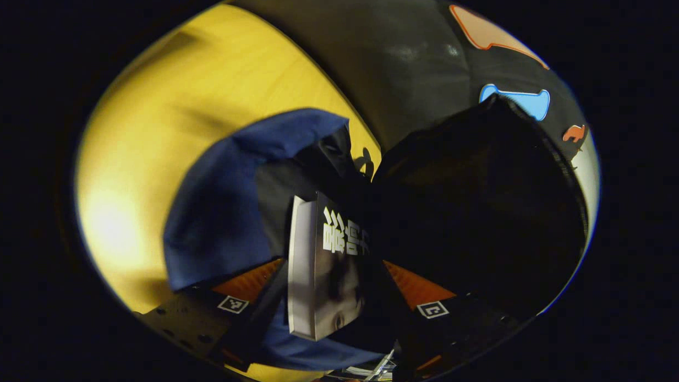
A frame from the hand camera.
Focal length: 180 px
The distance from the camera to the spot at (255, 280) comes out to 9 centimetres.
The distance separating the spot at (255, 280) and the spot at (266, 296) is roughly 2 centimetres.
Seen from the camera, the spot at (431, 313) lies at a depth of 6 centimetres.
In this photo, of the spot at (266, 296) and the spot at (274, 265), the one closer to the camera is the spot at (266, 296).
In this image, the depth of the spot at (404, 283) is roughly 10 centimetres.
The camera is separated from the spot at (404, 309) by 7 centimetres.
